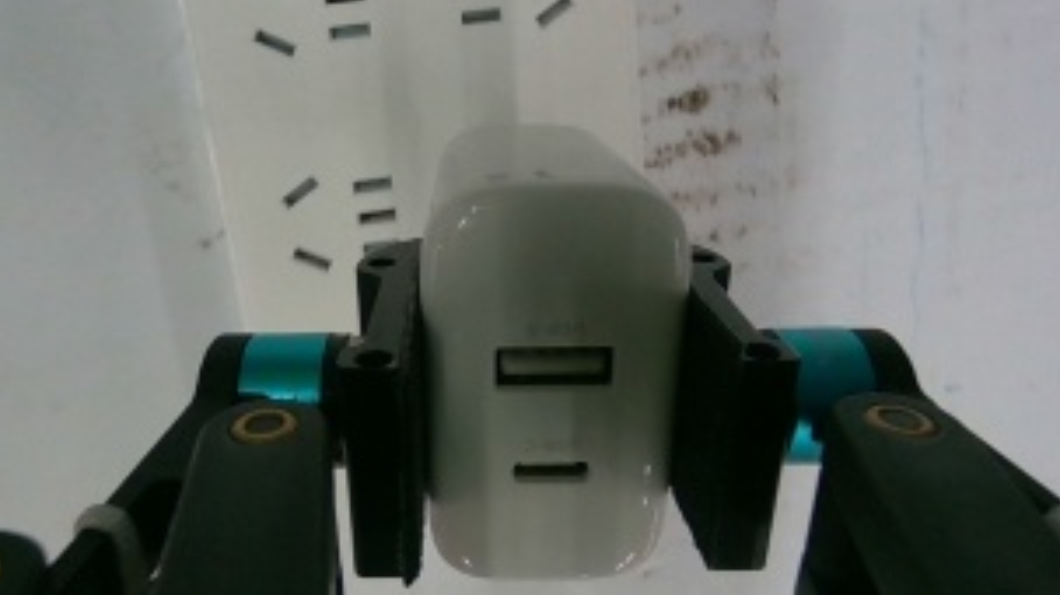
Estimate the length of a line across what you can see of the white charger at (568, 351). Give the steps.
Actual size ≈ 3.0 cm
Edges: (428, 351), (676, 351)
Size in the image = 676 - 428 = 248 px
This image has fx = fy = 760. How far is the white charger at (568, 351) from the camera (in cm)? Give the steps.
Depth = focal length * actual size / size in the image = 760 * 3.0 / 248 = 9.2 cm
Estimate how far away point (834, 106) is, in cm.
18.8
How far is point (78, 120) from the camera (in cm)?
17.1
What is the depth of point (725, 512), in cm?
8.7
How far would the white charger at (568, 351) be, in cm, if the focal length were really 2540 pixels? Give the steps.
Depth = focal length * actual size / size in the image = 2540 * 3.0 / 248 = 30.7 cm
